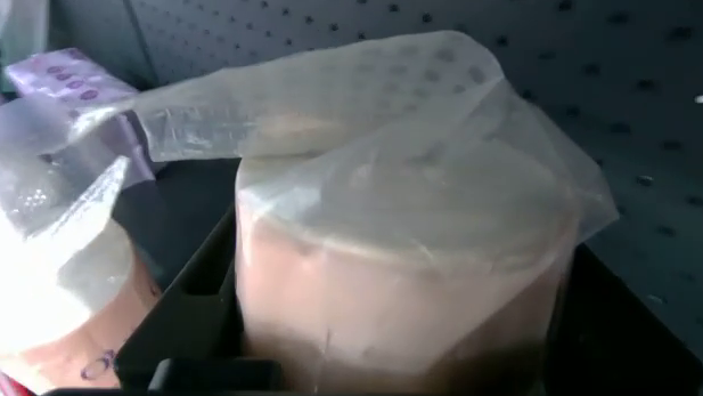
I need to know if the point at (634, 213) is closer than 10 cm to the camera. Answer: no
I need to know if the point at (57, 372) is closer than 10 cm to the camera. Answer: no
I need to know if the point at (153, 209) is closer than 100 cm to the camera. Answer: yes
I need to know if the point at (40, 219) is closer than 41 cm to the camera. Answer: yes
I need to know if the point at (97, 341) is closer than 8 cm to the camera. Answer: no
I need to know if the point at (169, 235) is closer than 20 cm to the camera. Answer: no
